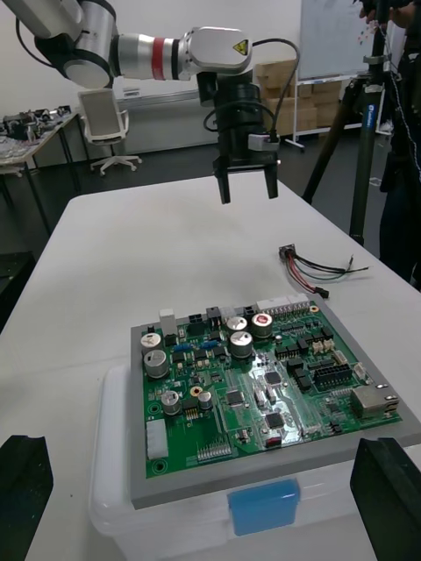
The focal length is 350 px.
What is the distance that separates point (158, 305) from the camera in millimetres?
610

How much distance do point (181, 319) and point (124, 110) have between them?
15.864 ft

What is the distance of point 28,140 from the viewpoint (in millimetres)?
2679

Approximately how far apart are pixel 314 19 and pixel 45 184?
381.0 cm

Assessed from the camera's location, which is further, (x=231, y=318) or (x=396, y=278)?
(x=396, y=278)

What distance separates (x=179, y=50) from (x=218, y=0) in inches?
193.49

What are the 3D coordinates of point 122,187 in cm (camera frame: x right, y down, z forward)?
(-96.0, -108.9, 396.7)

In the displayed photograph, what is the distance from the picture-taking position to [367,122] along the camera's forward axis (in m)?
0.995

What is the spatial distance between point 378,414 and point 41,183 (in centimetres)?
493.0

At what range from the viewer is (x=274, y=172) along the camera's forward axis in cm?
63.0

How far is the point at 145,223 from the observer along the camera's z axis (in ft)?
3.111

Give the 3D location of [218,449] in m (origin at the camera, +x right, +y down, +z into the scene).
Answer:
(0.009, 0.109, 0.222)

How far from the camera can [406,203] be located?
3.461 feet

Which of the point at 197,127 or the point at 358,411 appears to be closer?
the point at 358,411

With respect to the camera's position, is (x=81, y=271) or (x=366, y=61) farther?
(x=366, y=61)

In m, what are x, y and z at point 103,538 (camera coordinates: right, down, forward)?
(-0.092, 0.233, 0.308)

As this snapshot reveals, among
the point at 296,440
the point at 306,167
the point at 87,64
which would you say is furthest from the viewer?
the point at 306,167

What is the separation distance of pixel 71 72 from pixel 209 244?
0.421 meters

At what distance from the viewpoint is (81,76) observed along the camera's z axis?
0.547 metres

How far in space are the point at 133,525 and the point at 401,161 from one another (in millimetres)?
1103

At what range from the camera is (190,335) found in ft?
1.037

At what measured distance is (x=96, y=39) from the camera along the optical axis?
516 millimetres

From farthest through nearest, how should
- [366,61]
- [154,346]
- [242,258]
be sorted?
1. [366,61]
2. [242,258]
3. [154,346]
